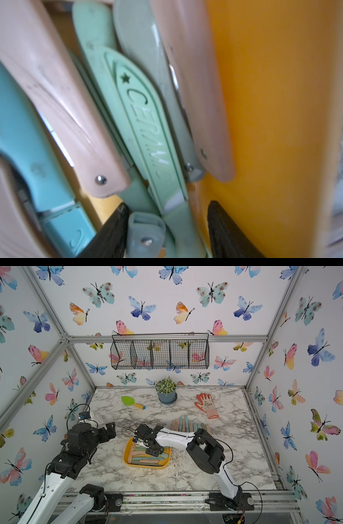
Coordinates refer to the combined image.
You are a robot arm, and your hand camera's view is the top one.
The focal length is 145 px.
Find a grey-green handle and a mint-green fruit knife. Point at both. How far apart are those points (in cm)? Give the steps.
Grey-green handle: pixel (146, 234), depth ≈ 8.0 cm
Mint-green fruit knife: pixel (148, 125), depth ≈ 6.8 cm
Gap in the image plane ≈ 5.6 cm
Depth gap = 8.0 - 6.8 = 1.2 cm
Straight-line distance = √(gap in the image plane² + depth gap²) = √(5.6² + 1.2²) = 5.7 cm
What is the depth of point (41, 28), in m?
0.05
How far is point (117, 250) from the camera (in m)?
0.08
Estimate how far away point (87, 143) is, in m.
0.06
